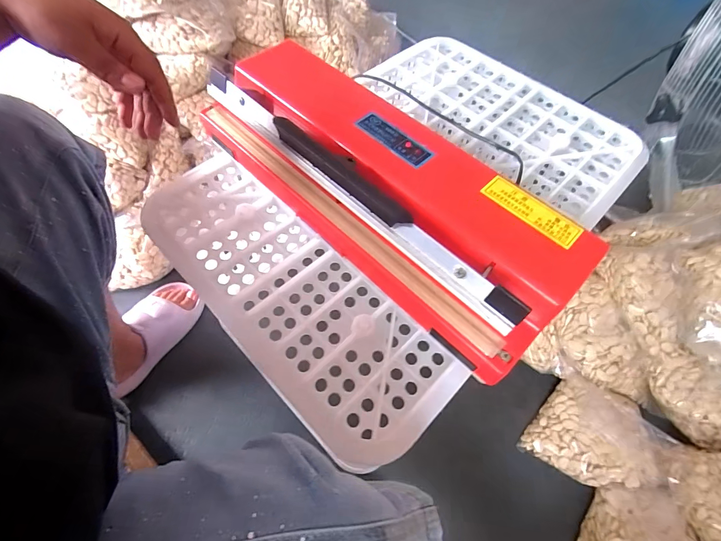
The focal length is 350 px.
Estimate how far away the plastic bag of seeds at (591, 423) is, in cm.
56.5
